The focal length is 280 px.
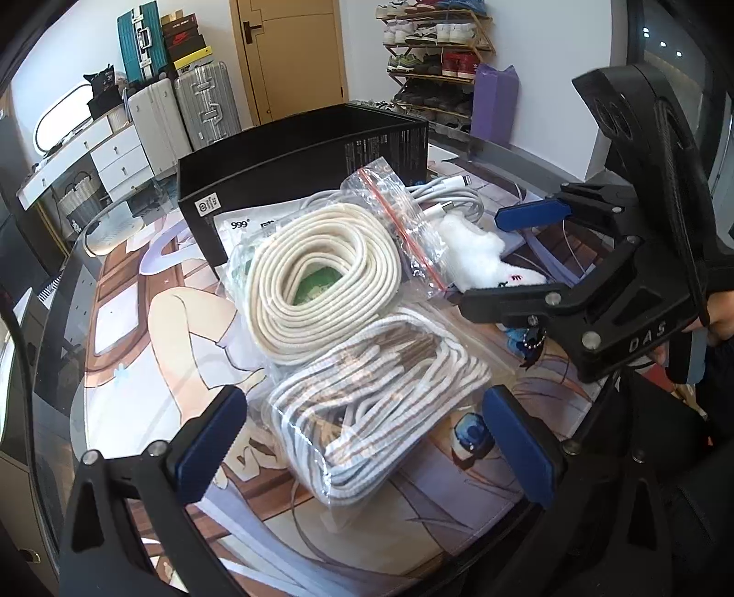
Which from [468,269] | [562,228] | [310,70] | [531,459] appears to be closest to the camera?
[531,459]

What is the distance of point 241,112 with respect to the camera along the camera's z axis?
5.670ft

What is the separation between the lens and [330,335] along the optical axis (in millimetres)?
116

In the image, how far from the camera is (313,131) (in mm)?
236

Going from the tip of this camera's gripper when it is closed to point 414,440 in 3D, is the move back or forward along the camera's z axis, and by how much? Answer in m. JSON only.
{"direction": "back", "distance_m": 0.041}

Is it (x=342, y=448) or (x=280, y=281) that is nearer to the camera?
(x=342, y=448)

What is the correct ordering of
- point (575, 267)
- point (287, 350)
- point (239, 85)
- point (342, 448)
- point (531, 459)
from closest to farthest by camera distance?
point (531, 459) → point (342, 448) → point (287, 350) → point (575, 267) → point (239, 85)

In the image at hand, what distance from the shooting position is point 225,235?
0.461 ft

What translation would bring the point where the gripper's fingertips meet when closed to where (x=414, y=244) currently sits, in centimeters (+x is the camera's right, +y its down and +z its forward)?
(2.5, -6.5, 0.9)

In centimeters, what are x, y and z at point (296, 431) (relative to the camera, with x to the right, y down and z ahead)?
(-2.6, 4.6, 9.4)

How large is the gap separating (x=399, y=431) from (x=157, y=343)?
0.165m

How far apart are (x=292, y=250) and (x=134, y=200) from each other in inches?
77.59

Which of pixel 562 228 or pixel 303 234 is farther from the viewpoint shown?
pixel 562 228

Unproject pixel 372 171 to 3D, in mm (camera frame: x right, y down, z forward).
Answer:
(4, -70, 137)

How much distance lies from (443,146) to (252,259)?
13.00 inches

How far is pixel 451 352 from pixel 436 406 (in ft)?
0.092

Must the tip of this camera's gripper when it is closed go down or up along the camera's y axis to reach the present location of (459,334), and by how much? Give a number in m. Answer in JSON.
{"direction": "up", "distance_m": 0.020}

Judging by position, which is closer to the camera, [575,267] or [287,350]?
[287,350]

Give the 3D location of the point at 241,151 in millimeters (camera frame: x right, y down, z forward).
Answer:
(-114, -141, 213)

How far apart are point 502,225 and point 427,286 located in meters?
0.106

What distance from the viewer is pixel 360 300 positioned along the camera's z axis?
0.123 metres

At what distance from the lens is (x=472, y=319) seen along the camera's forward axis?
0.432ft

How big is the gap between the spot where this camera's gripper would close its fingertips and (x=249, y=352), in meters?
0.066

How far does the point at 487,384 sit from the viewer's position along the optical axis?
121 mm

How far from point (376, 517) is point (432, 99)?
1826 mm

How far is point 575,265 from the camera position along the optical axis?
0.173 m

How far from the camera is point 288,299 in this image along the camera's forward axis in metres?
0.119
